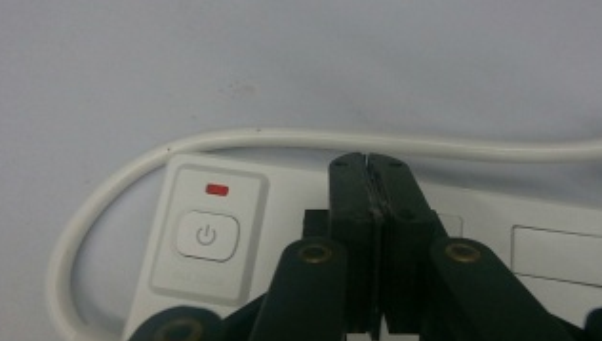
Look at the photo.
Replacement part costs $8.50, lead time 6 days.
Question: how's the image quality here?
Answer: Soft and slightly grainy

Question: Along the viewing direction, how far away is the surface at column 319, row 84? No need to be exact. Tell me briefly.
Answer: It's roughly 16 cm from the lens.

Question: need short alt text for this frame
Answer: Dark gripper over a white power strip

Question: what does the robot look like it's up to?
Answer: Possibly operating a power strip

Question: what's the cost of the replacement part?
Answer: The replacement part costs $8.50.

Question: In three-dimensional space, how far apart are the small red light @ column 216, row 189 and the surface at column 538, row 94? No need to be exact. Tell me briefly.
Answer: Just about 12 cm.

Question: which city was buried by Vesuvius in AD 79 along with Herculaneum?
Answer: Pompeii was buried in that eruption.

